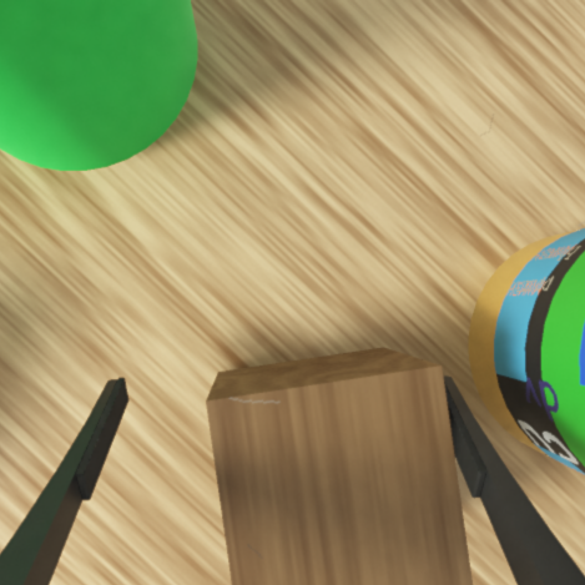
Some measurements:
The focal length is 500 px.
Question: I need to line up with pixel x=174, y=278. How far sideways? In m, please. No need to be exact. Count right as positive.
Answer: -0.03

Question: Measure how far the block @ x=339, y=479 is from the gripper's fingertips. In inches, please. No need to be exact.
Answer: 1

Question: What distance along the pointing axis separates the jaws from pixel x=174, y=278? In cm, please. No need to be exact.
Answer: 3

